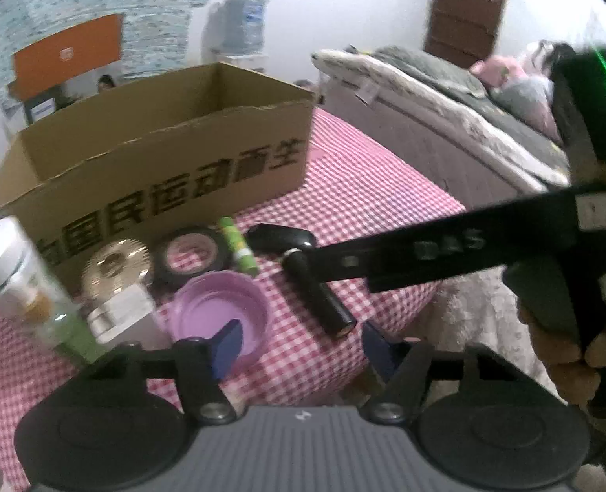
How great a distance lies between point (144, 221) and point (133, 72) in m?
1.747

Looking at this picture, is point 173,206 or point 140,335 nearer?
point 140,335

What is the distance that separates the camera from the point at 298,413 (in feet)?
0.194

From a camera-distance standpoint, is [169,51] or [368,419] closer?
[368,419]

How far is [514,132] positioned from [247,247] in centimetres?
65.1

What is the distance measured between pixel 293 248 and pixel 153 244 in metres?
0.127

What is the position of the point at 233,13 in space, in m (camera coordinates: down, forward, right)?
(-1.382, 1.293, -0.404)

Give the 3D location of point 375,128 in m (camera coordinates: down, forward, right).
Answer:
(-0.319, 0.731, 0.195)

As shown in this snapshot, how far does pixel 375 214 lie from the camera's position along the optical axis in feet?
1.027

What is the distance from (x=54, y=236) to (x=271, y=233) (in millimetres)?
187

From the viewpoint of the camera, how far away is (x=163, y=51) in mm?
1339

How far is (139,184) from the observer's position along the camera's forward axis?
0.195 meters

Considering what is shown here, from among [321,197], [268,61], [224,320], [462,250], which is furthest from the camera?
[268,61]

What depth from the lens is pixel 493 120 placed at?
1.710ft

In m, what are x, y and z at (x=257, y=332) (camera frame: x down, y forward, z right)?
(0.062, 0.200, -0.032)

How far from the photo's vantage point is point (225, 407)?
6.0 centimetres

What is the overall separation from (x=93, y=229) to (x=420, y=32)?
10.947 ft

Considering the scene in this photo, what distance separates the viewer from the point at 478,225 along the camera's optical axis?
0.281 feet

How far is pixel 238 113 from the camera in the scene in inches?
8.41

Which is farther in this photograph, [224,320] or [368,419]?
[224,320]

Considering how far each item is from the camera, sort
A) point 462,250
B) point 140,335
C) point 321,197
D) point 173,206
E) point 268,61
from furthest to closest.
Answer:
point 268,61, point 321,197, point 173,206, point 140,335, point 462,250

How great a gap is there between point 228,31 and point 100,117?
159.1cm

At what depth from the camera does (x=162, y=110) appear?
35.2 centimetres
